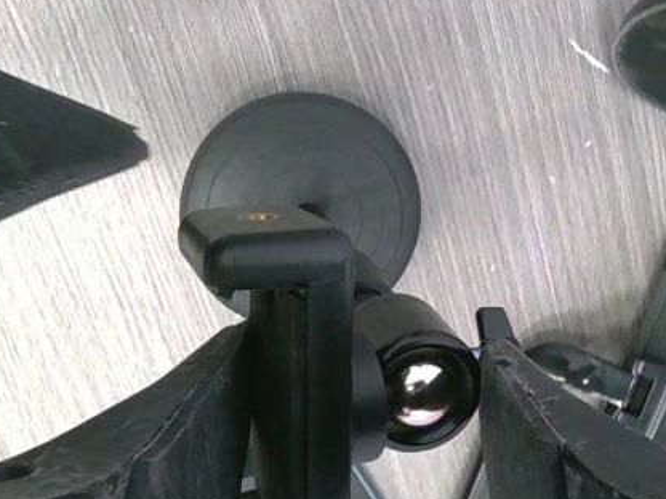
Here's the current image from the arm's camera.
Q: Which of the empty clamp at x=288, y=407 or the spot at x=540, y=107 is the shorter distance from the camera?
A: the empty clamp at x=288, y=407
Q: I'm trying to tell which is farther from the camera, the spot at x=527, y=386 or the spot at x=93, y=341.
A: the spot at x=93, y=341
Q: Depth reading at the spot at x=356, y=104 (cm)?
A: 33.1 centimeters
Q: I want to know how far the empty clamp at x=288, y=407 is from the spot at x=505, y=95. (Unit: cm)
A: 25.0 centimeters
